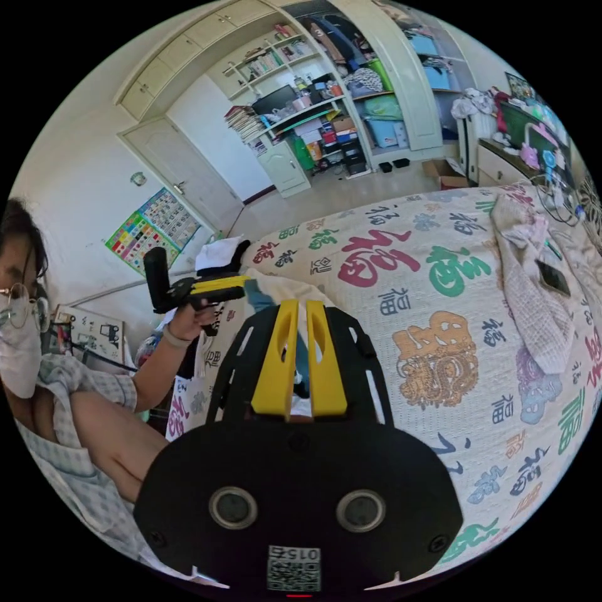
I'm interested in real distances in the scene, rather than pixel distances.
Please give distance of the spot at (362, 199) from the spot at (201, 365). -> roughly 1406 millimeters
Measure how much further back the spot at (447, 231) is relative to the spot at (353, 398). -> roughly 256 millimeters
What depth does the camera see the spot at (370, 276) at? -> roughly 362 millimeters
